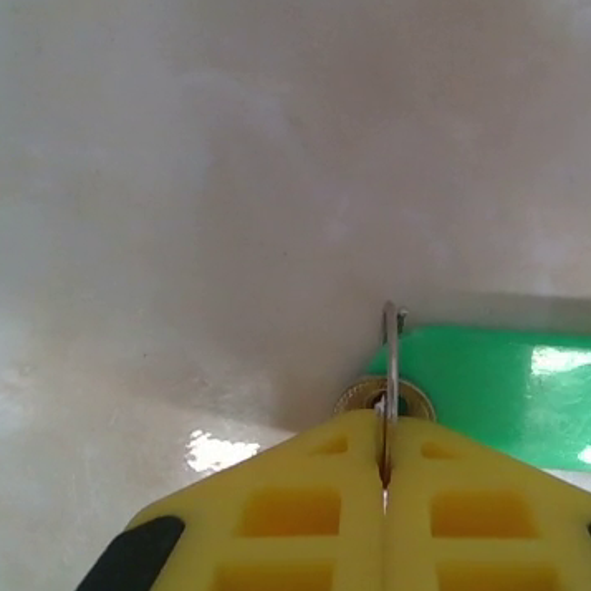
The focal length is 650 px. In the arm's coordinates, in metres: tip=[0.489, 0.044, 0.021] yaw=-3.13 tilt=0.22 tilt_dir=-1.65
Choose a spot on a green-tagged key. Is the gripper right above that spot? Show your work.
Green-tagged key: pixel (550, 393)
Going straight down, the gripper lands at: (386, 432)
Gap right in the picture ≈ 0.023 m
Gap up in the picture ≈ 0.009 m
Picture right, in the arm's axes = (cos(yaw), sin(yaw)) = (cos(-3.13), sin(-3.13)) = (-1.000, -0.012)
Picture up, in the arm's axes = (-sin(yaw), cos(yaw)) = (0.012, -1.000)
Move = gap right · picture right + gap up · picture up = 0.023 · (-1.000, -0.012) + 0.009 · (0.012, -1.000) = (-0.023, -0.009) m
Target = tip + move = (0.489, 0.044) + (-0.023, -0.009) = (0.466, 0.035) m
Length of the move = √((-0.023)² + (-0.009)²) = 0.025 m
Lined up (within 0.02 m)? 0.025 ≥ 0.02, so no
